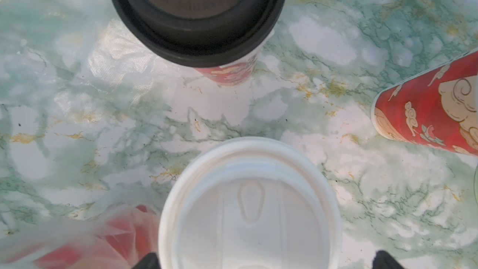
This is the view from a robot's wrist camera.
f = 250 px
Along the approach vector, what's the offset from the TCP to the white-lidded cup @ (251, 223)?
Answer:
Counting only the direction the gripper points, the white-lidded cup @ (251, 223) is ahead of the jaw tips by 18 millimetres.
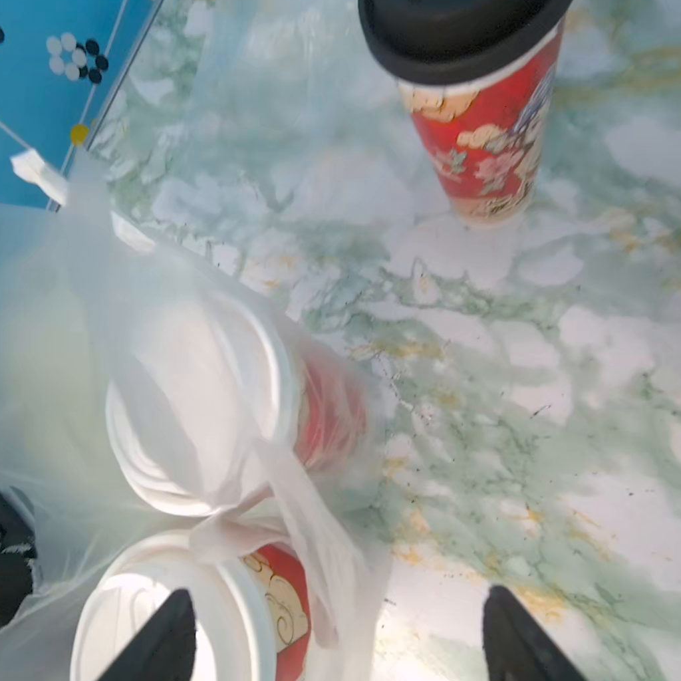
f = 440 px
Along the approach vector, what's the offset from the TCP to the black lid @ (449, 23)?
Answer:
Counting only the direction the gripper points, the black lid @ (449, 23) is ahead of the jaw tips by 141 millimetres.
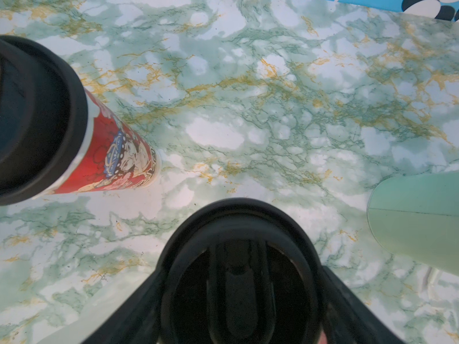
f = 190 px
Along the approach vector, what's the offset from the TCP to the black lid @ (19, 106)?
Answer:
Counting only the direction the gripper points, the black lid @ (19, 106) is ahead of the jaw tips by 34 millimetres.
